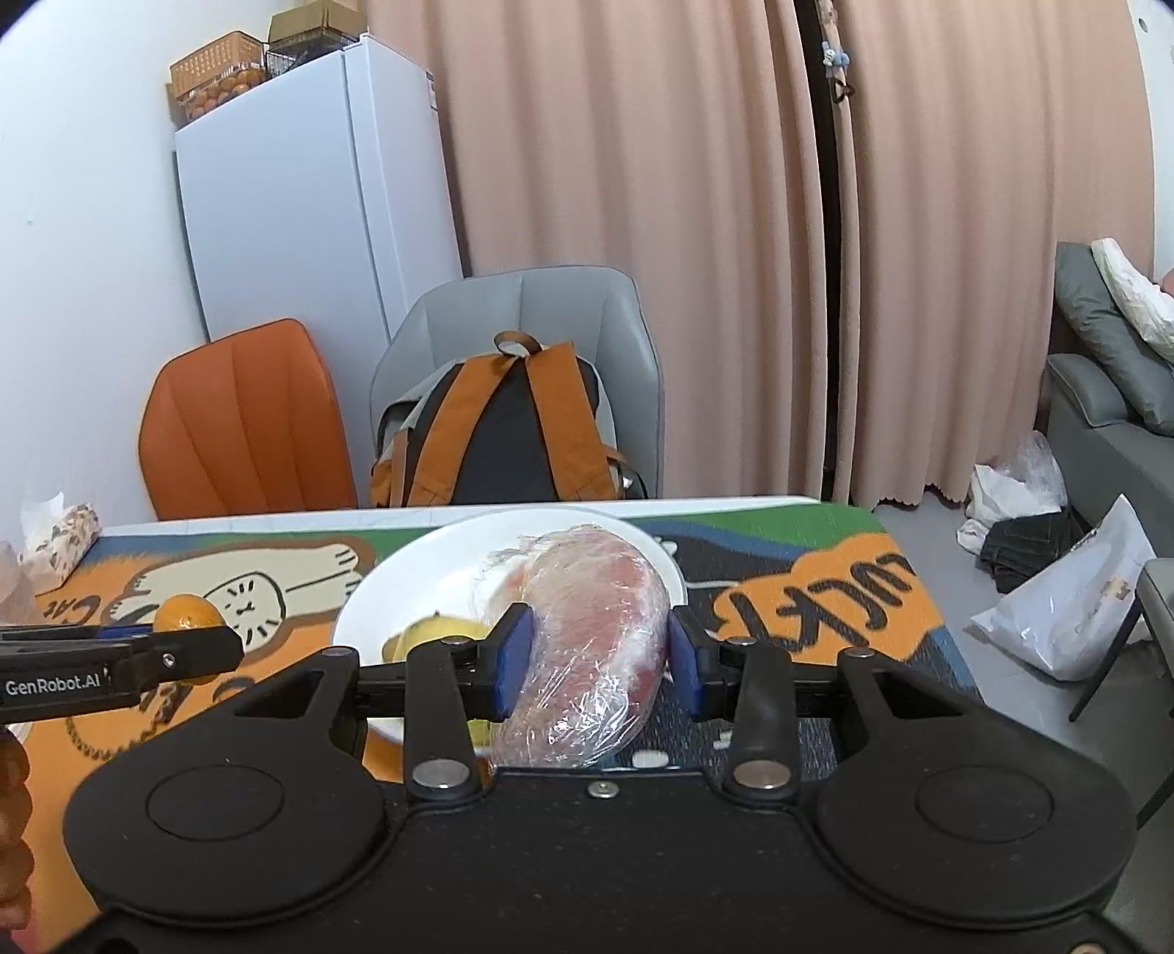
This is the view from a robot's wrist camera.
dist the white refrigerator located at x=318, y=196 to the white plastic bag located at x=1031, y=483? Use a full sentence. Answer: A string stretched from the white refrigerator located at x=318, y=196 to the white plastic bag located at x=1031, y=483 would measure 207.3 centimeters.
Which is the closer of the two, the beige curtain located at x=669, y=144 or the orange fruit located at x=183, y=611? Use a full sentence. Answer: Of the orange fruit located at x=183, y=611 and the beige curtain located at x=669, y=144, the one nearer the lens is the orange fruit.
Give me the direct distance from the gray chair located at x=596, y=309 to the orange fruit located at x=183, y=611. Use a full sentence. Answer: Measured point to point, the gray chair located at x=596, y=309 and the orange fruit located at x=183, y=611 are 68.2 centimeters apart.
